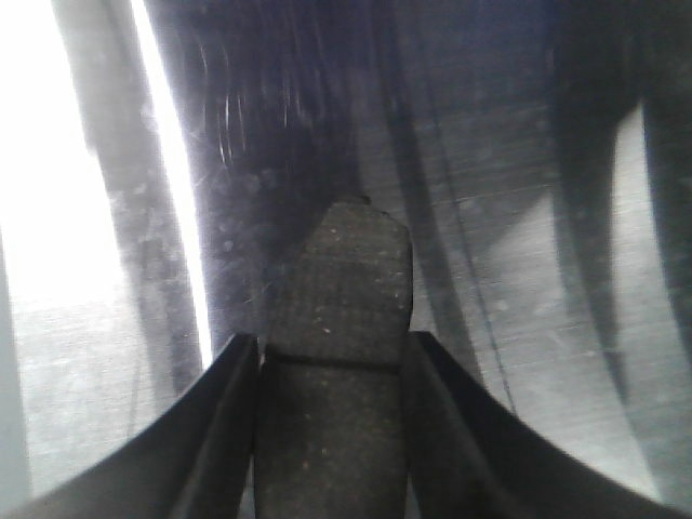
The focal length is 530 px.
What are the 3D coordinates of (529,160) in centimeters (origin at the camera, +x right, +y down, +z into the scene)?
(8.1, -3.1, 22.3)

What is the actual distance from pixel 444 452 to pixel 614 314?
0.533 feet

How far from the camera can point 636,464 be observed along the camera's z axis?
21.3cm

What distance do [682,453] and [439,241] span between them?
129mm

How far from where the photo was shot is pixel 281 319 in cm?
12.5

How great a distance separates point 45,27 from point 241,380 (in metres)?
0.20

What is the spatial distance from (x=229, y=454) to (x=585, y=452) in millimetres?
179

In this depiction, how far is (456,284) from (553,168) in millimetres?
64

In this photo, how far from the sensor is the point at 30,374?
207mm

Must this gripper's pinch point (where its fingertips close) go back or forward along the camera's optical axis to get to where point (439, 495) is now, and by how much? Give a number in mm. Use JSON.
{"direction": "back", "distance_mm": 30}

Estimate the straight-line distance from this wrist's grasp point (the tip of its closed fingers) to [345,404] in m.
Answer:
0.01

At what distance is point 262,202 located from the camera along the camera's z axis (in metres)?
0.21

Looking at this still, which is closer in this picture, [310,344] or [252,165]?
[310,344]

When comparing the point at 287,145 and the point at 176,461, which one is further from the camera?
the point at 287,145

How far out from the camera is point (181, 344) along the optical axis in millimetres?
208

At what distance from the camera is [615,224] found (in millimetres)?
222

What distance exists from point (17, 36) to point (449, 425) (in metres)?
0.23

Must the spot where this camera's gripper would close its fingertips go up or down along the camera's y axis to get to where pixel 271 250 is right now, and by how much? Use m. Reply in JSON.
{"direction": "up", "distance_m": 0.024}

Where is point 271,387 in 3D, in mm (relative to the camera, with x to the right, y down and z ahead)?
(-14, 36, 125)

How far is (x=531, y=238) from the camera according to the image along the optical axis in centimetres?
21.9

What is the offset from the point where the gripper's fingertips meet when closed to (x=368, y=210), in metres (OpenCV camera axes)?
(0.010, -0.038, 0.034)

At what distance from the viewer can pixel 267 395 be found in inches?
4.93

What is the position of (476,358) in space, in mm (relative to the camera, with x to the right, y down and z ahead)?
(57, 49, 213)

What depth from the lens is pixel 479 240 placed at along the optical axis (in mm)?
218

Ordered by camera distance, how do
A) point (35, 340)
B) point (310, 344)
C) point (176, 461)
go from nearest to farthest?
point (176, 461)
point (310, 344)
point (35, 340)

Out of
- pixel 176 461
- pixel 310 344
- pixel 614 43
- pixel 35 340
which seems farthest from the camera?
pixel 614 43

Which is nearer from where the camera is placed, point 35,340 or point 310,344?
point 310,344
